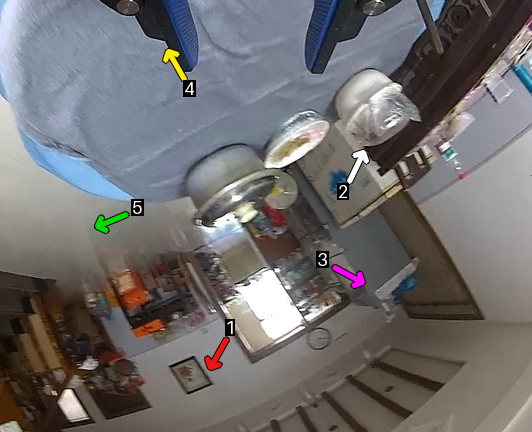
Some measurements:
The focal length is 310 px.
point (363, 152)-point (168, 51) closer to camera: point (168, 51)
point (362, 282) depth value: 3.07 meters
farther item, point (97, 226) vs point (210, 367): point (210, 367)
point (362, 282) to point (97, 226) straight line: 2.54 meters
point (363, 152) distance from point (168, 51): 1.83 meters
